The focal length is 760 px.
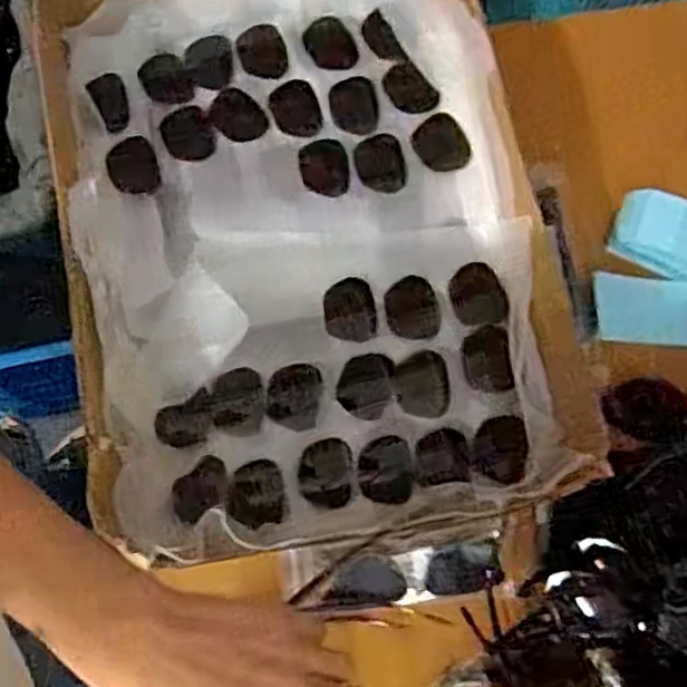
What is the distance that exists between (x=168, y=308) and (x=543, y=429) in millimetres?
273

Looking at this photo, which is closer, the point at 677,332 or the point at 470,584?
the point at 470,584

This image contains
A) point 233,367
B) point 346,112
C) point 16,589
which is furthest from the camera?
point 346,112

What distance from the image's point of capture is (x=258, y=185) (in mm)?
586

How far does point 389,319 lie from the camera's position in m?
0.587

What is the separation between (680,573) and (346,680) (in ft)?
0.888

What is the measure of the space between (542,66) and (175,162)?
1.140 ft

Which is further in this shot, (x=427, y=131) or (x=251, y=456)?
(x=427, y=131)

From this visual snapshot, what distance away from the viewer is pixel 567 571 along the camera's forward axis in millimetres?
564

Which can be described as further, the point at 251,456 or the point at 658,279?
the point at 658,279

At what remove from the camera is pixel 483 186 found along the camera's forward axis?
57.8 centimetres

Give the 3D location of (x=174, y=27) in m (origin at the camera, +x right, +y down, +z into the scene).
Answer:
(-0.132, -0.245, 0.588)

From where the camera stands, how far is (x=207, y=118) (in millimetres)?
592

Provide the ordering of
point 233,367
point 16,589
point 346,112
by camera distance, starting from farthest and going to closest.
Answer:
1. point 346,112
2. point 233,367
3. point 16,589

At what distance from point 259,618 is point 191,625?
0.034 meters

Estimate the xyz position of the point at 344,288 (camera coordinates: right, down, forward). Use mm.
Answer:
(-1, -41, 579)

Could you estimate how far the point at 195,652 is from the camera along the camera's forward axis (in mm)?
354

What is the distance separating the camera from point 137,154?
0.577 metres

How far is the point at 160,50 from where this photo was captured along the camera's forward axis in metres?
0.598

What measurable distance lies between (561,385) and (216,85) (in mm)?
346

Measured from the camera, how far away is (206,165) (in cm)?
58.1

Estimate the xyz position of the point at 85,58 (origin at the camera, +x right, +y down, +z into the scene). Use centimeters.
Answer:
(-19.9, -21.9, 57.4)

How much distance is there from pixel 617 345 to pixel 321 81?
0.313 metres
